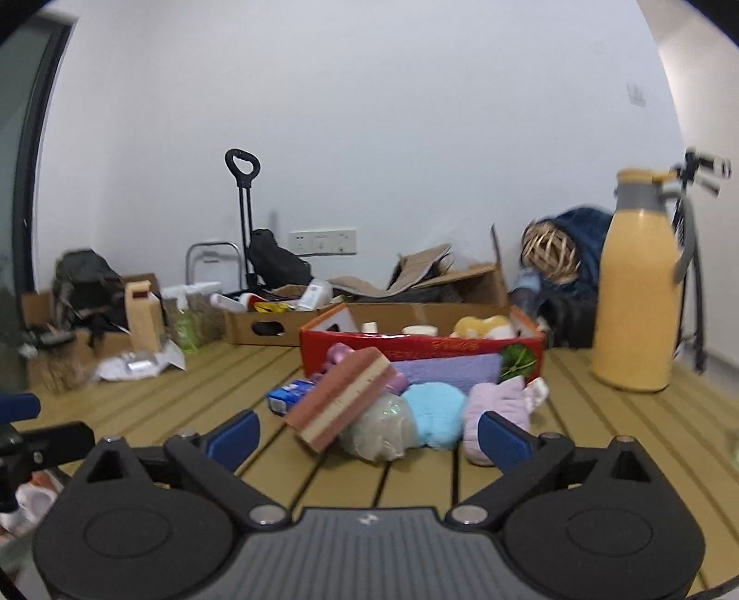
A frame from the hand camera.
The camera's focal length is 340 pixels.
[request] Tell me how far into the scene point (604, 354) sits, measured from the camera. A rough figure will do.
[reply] 41 centimeters
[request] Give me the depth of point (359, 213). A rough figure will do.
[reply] 116 centimeters
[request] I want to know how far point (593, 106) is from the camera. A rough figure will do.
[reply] 87 centimeters
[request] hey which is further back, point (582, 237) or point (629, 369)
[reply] point (582, 237)
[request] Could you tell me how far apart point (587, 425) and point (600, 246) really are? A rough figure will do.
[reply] 76 centimeters
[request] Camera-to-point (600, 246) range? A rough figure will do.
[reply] 82 centimeters
